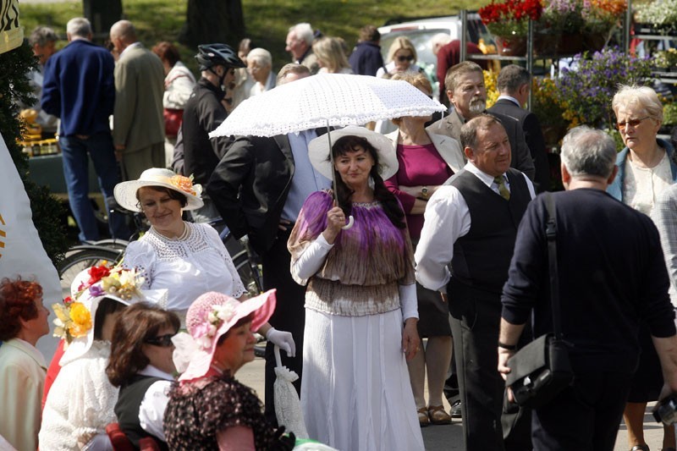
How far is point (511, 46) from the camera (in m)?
20.22
